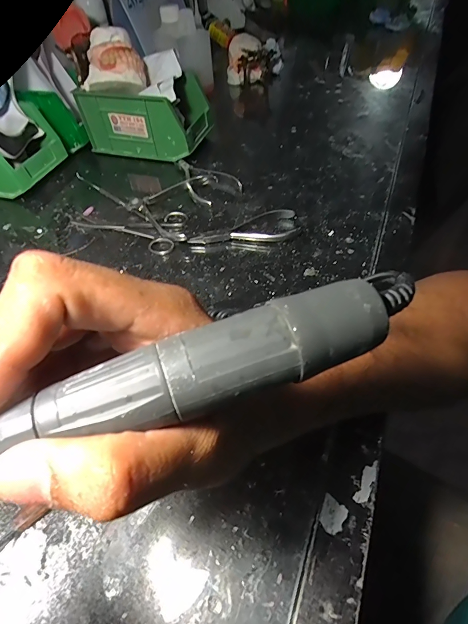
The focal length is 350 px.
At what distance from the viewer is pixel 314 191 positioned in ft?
1.473

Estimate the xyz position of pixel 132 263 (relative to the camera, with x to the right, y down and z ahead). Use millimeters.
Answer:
(-111, -53, 383)

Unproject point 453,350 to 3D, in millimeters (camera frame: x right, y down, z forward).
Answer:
(141, 25, 224)

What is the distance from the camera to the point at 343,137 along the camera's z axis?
1.776 ft

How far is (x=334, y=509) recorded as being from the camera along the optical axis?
0.225 m

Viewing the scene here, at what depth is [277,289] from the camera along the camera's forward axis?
1.138ft

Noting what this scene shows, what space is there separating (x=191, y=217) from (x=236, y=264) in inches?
4.11

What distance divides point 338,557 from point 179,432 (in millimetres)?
171

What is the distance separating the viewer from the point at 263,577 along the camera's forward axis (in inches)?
8.05

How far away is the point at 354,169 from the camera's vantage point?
486 mm

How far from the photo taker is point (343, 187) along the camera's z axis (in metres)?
0.457

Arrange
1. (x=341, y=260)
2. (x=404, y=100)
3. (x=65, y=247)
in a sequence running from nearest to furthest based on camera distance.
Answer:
(x=341, y=260) < (x=65, y=247) < (x=404, y=100)

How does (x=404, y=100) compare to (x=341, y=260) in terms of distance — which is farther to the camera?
(x=404, y=100)

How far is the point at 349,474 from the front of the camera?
23.7 centimetres

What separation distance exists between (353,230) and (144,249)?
238 millimetres

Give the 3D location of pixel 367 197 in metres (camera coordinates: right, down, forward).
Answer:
(0.168, -0.144, 0.437)

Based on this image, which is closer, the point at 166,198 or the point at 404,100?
the point at 166,198

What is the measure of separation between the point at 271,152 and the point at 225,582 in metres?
0.501

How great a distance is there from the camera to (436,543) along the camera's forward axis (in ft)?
1.238

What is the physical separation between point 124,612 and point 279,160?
50.2 centimetres

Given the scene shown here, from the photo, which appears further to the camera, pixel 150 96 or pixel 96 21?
pixel 96 21

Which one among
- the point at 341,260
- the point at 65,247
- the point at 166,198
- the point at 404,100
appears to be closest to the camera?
the point at 341,260

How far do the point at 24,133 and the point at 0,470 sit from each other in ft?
1.673
